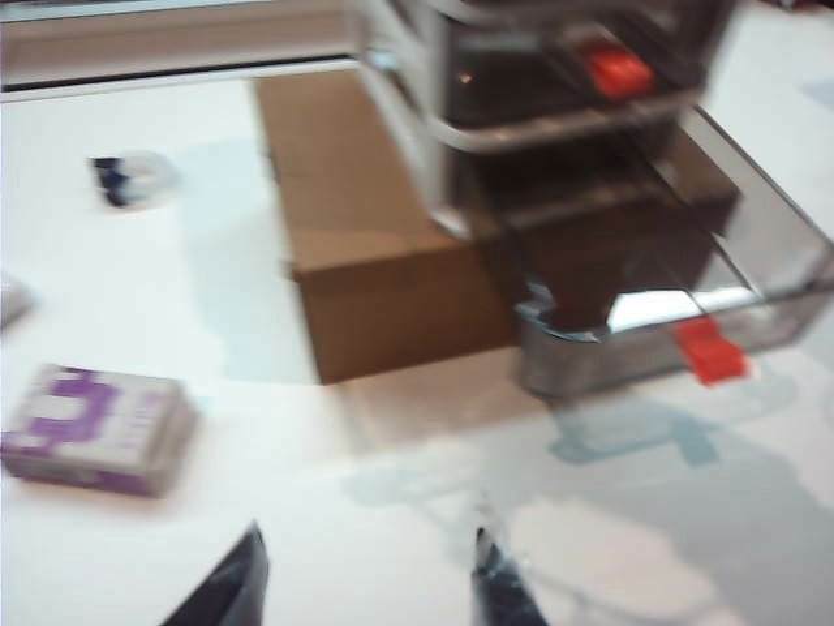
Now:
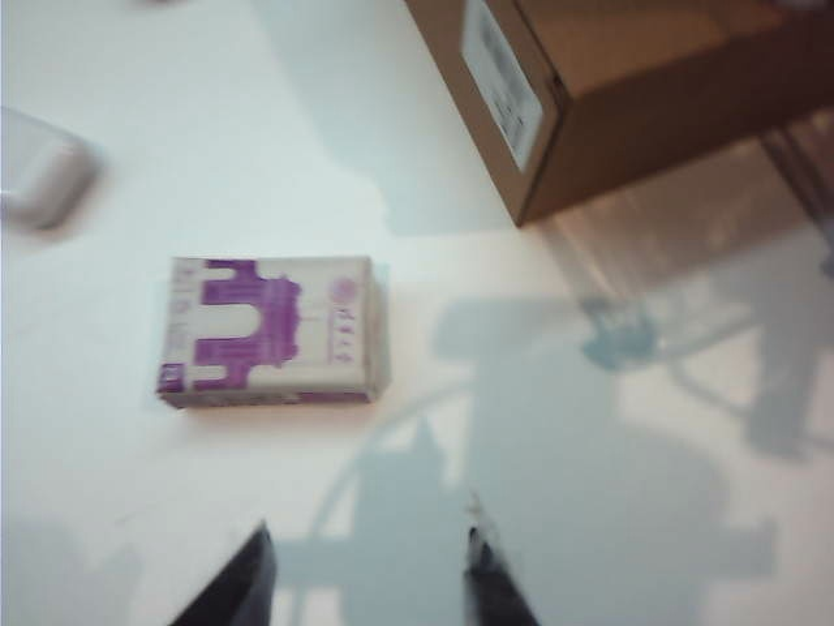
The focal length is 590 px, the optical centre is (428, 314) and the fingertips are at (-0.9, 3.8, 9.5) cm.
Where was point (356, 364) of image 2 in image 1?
[136, 452]
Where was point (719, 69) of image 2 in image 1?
[423, 276]
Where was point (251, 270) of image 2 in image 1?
[89, 376]
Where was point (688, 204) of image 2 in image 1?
[452, 386]
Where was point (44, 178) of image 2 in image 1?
out of view
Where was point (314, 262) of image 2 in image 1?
[137, 378]
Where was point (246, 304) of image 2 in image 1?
[79, 398]
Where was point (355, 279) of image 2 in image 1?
[159, 392]
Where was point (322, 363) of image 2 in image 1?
[112, 447]
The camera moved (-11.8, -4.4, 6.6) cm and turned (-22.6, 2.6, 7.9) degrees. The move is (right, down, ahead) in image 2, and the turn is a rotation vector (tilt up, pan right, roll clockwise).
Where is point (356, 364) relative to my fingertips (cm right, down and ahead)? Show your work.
In image 1: (136, 452)
Lens distortion: small
Without the rotation = (136, 452) rotated by (22.6, -2.6, -7.9) degrees = (116, 258)
Disparity in x = 116 - 356 = -240 px
Pixels from centre = 116 - 428 = -312 px
Depth = (focal length * move right - pixels from centre * move ahead) / disparity = (590 * (-11.8) - (-312) * 6.6) / (-240) = (-6962 - (-2059.2)) / (-240) = -4902.8 / (-240) = 20.4 cm
Right of the camera = (x - centre x) * depth / focal length = (356 - 428) * 20.4 / 590 = -2.5 cm
Down from the camera = (y - centre y) * depth / focal length = (364 - 314) * 20.4 / 590 = 1.7 cm
Offset = (right, down, depth) - fingertips = (-2.5, 1.7, 20.4) - (-0.9, 3.8, 9.5) = (-1.6, -2.1, 10.9) cm
Would closing now pinch that exact spot? no
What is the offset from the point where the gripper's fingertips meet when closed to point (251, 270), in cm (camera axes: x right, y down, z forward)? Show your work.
In image 1: (89, 376)
Lens distortion: small
Without the rotation = (89, 376) rotated by (22.6, -2.6, -7.9) degrees = (40, 189)
Disparity in x = 40 - 251 = -211 px
Pixels from centre = 40 - 428 = -388 px
Depth = (focal length * move right - pixels from centre * move ahead) / disparity = (590 * (-11.8) - (-388) * 6.6) / (-211) = (-6962 - (-2560.8)) / (-211) = -4401.2 / (-211) = 20.9 cm
Right of the camera = (x - centre x) * depth / focal length = (251 - 428) * 20.9 / 590 = -6.3 cm
Down from the camera = (y - centre y) * depth / focal length = (270 - 314) * 20.9 / 590 = -1.6 cm
Offset = (right, down, depth) - fingertips = (-6.3, -1.6, 20.9) - (-0.9, 3.8, 9.5) = (-5.4, -5.4, 11.4) cm
Would closing now pinch that exact spot? no
